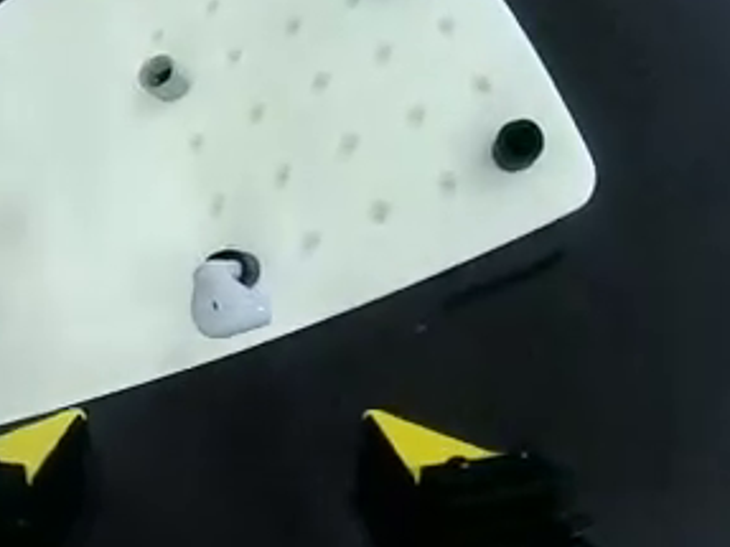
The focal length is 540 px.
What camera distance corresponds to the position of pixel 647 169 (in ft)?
0.46

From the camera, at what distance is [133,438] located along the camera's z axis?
0.497 ft

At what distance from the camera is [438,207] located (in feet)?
0.46

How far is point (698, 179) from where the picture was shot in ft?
0.45

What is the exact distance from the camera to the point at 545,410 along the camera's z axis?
14.0cm

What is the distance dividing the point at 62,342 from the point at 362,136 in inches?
4.38

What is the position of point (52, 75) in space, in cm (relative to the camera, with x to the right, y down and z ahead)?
(-10.5, -6.9, 15.3)

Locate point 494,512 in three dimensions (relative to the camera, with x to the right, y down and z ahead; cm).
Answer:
(2.1, 3.6, 7.6)

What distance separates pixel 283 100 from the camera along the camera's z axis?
0.14 m

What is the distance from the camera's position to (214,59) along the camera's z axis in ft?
0.48

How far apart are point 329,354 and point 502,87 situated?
87 millimetres

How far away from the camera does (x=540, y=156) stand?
13.7 centimetres

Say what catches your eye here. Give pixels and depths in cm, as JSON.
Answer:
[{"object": "board", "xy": [273, 41], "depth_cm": 14.5}, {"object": "small lavender earbud", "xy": [227, 298], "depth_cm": 11.2}]

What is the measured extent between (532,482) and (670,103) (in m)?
0.12
